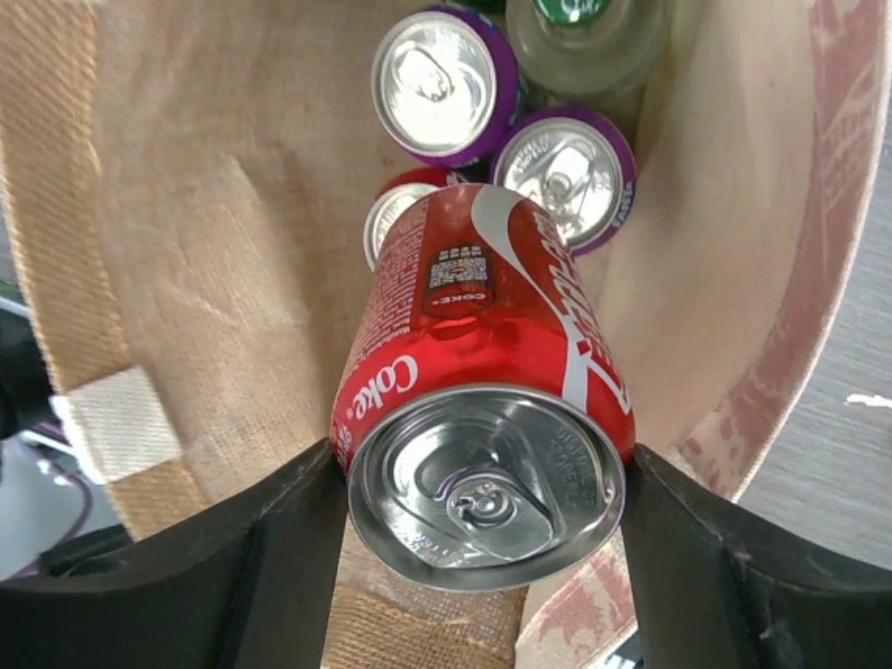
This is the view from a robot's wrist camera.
width of the red aluminium soda can at pixel (485, 430) in scene:
5.9 cm
the purple can at pixel (446, 82) or the red aluminium soda can at pixel (485, 430) farther away:
the purple can
the canvas bag at pixel (196, 152) distance from the green Chang soda bottle at pixel (588, 50):
15.4 cm
distance the purple can at pixel (446, 82) to the red aluminium soda can at pixel (485, 430):
18.9 cm
